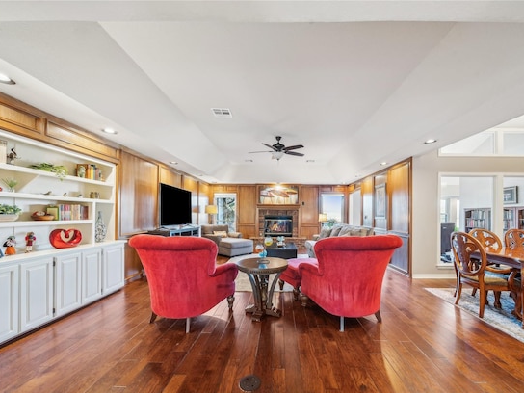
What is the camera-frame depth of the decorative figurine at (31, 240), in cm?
276.4
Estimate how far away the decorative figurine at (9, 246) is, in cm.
254.1
